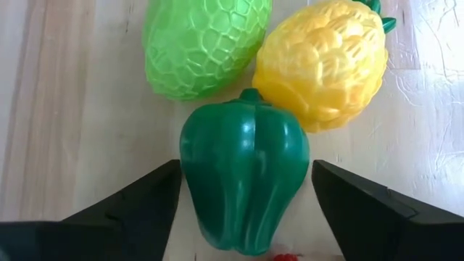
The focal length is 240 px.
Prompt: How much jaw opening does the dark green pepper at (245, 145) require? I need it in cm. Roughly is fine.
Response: 4 centimetres.

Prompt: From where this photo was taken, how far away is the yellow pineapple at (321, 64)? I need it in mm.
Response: 74 millimetres.

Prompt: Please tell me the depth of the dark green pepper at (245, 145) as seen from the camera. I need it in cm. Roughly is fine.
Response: 7 centimetres.

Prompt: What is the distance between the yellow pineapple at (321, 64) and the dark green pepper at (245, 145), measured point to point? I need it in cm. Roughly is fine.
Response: 3 centimetres.

